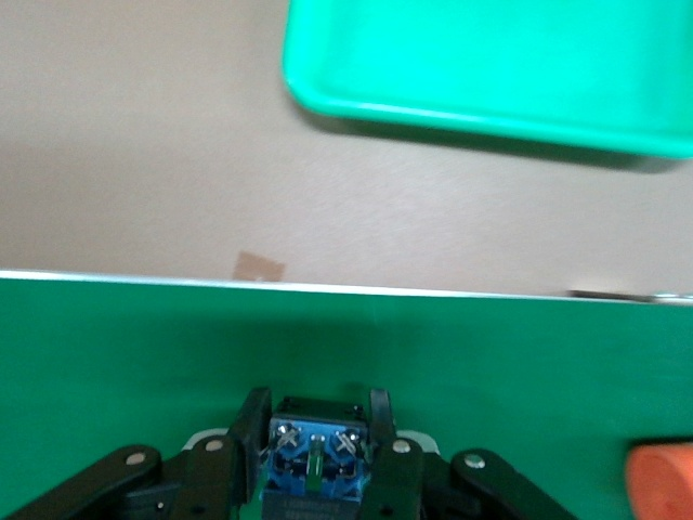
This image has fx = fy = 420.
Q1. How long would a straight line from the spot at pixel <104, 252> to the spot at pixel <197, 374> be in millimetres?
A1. approximately 124 millimetres

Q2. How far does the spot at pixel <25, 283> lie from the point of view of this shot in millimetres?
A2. approximately 185 millimetres

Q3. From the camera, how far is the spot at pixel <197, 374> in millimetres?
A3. approximately 184 millimetres

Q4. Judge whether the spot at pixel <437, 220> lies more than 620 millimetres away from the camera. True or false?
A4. false

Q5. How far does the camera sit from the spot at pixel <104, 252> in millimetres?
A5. approximately 256 millimetres

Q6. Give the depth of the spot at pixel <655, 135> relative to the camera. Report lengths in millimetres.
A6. approximately 249 millimetres

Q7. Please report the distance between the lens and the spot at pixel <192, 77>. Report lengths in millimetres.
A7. approximately 256 millimetres

